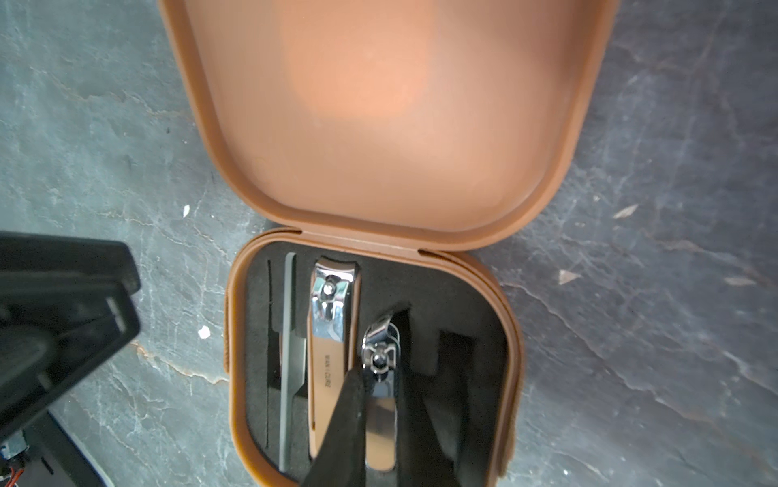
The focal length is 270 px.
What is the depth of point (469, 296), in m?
0.089
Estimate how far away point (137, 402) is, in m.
0.168
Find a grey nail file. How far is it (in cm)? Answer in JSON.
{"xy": [293, 343], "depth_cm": 10.9}
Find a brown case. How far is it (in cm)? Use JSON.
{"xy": [390, 122], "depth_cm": 8.4}
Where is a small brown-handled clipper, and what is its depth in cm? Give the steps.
Location: (336, 276)
Endpoints: (308, 356), (353, 359)
Apparent span = sqrt((353 - 308)^2 + (359 - 356)^2) = 45 px
Physical span ≈ 1.7 cm
Depth = focal length * physical span / apparent span = 270 * 1.7 / 45 = 10.2 cm
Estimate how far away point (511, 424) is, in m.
0.089
